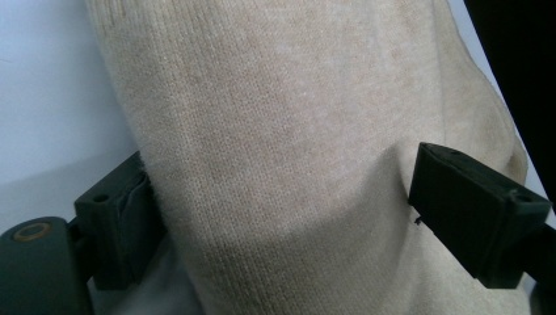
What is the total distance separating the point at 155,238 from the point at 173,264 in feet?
0.056

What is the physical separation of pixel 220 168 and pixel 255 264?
0.073ft

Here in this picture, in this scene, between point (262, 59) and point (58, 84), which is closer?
point (262, 59)

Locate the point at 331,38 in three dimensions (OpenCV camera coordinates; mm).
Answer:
(14, -31, 74)

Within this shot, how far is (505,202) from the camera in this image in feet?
0.214

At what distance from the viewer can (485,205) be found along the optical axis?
0.226 feet

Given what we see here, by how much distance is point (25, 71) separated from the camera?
8.4 cm

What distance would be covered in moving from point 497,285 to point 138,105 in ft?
0.322

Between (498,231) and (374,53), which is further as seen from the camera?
(374,53)

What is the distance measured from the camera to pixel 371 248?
0.267ft

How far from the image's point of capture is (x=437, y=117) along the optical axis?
112mm

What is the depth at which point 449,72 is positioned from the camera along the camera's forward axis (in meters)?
0.152

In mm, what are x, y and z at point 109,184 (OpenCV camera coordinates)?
(-41, 6, 68)

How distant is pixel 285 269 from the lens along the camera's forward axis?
0.212ft

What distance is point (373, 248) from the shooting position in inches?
3.22

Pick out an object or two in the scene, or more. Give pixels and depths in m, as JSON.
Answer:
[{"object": "sweater", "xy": [295, 131], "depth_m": 0.064}]

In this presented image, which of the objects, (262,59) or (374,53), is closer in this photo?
(262,59)
